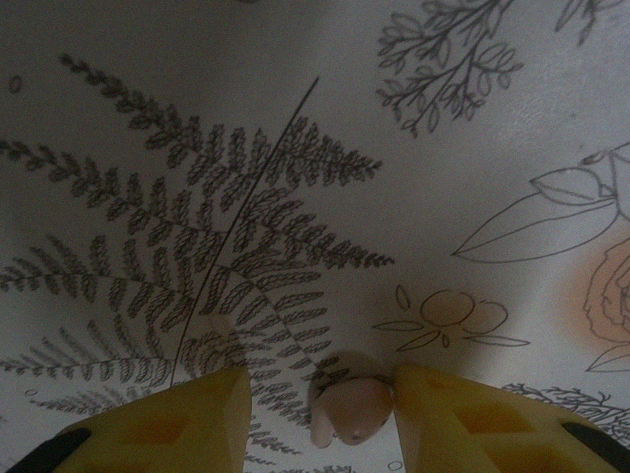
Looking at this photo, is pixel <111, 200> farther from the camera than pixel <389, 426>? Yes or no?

No

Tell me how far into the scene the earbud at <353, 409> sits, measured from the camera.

Estimated at 8.7 centimeters.

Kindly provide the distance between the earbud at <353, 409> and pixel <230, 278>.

The distance is about 4.1 centimeters.

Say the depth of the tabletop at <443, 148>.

Depth: 5.8 centimeters.

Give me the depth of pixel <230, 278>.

It's roughly 7.8 centimeters from the lens.

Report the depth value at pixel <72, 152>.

It's roughly 6.5 centimeters from the lens.

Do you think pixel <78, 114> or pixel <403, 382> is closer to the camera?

Pixel <78, 114>, I think.

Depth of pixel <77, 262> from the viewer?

8.0 centimeters.

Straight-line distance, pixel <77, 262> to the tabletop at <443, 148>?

My estimate is 7.5 centimeters.

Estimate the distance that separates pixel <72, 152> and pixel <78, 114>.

About 0.8 centimeters.

